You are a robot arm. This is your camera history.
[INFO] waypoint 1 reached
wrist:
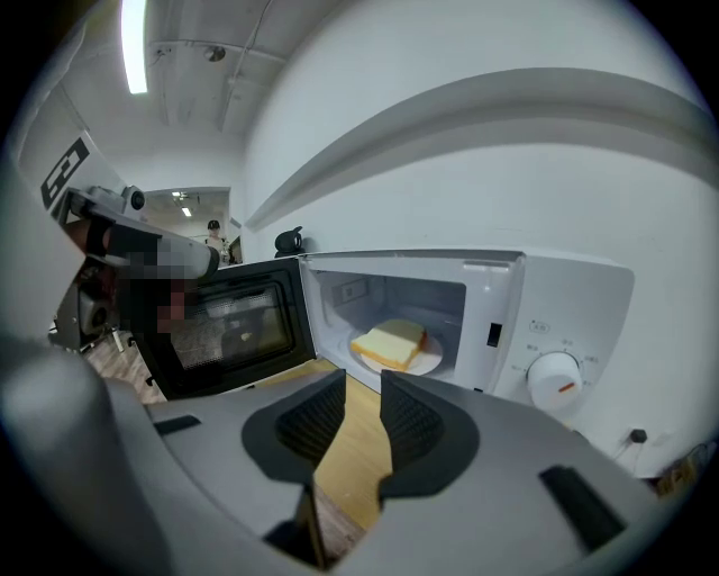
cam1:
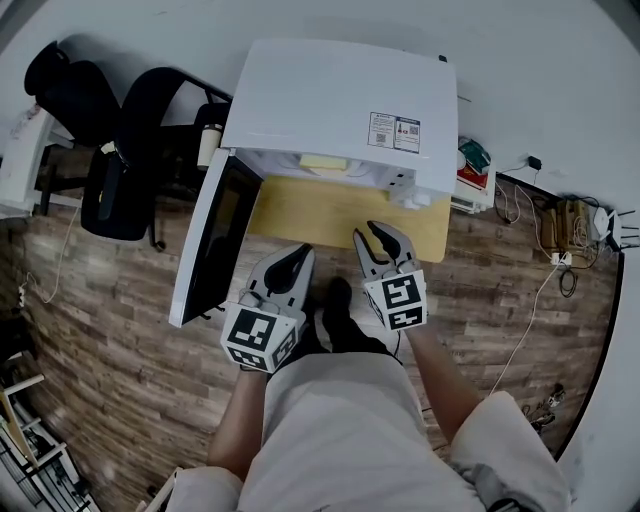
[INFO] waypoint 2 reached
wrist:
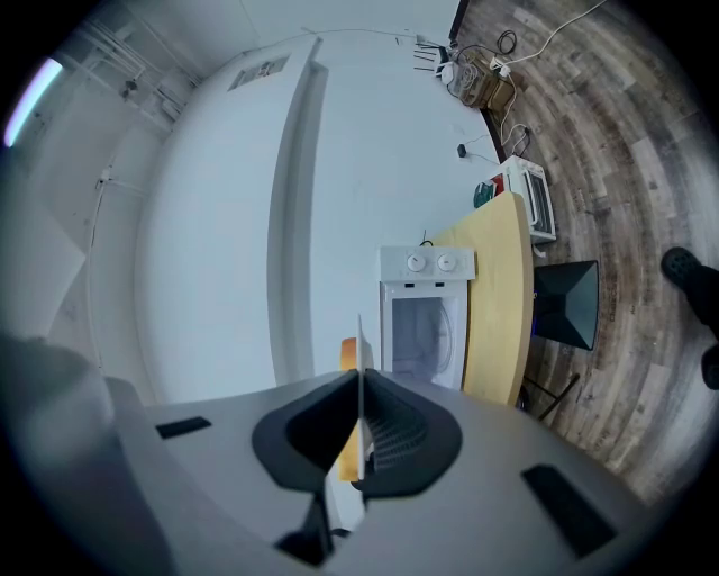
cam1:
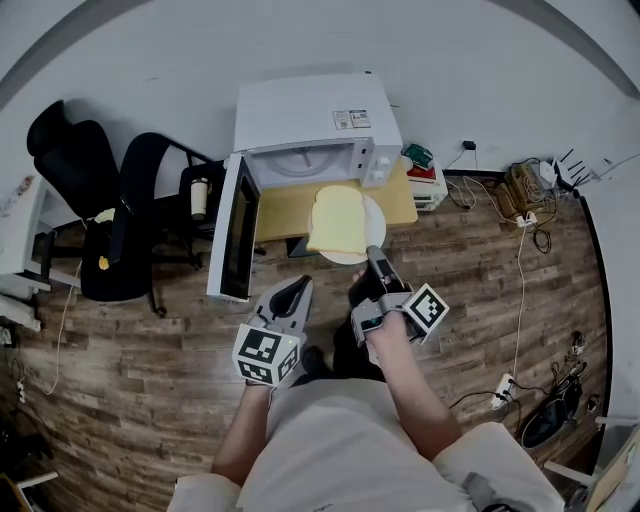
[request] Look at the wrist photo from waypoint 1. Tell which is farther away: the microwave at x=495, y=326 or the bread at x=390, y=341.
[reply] The bread is more distant.
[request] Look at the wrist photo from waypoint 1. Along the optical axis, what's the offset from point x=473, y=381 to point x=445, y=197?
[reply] Around 37.7 cm deeper.
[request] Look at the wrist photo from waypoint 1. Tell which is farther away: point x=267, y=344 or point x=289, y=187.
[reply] The farther one is point x=289, y=187.
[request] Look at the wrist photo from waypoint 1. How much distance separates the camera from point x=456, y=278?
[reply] Its depth is about 14.4 cm.
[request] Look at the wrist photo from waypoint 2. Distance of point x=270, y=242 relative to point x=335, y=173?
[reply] They're about 54.5 cm apart.
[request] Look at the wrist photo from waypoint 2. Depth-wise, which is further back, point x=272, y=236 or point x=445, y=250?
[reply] Point x=272, y=236 lies farther out.
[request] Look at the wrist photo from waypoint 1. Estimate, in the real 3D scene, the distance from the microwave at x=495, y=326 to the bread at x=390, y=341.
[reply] Roughly 20.2 cm in a straight line.
